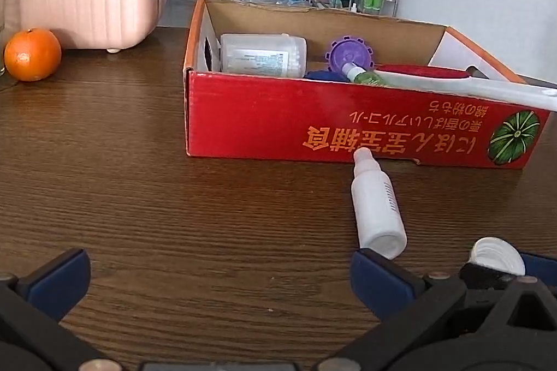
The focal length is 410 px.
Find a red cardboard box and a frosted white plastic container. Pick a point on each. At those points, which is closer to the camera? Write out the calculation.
Red cardboard box: at (233, 116), depth ≈ 28.2 cm
Frosted white plastic container: at (258, 54), depth ≈ 38.9 cm
Comparison: 28.2 < 38.9
Answer: red cardboard box
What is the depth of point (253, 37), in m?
0.405
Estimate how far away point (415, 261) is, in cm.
22.7
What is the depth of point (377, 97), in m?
0.272
